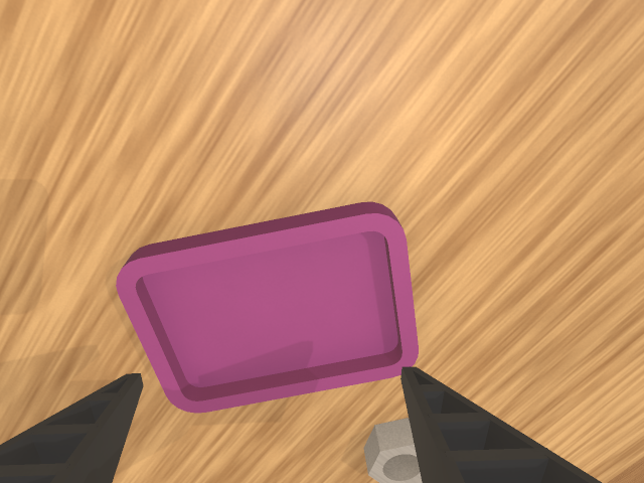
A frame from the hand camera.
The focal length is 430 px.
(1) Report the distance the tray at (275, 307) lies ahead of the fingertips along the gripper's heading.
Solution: 3.6 cm
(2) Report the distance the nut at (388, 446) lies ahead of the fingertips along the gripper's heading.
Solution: 2.8 cm
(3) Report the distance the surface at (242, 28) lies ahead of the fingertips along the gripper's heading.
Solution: 3.9 cm
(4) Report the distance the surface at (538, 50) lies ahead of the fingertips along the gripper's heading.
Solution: 4.1 cm
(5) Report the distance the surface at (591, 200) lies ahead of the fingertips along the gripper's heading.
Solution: 4.1 cm
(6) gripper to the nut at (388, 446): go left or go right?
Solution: right
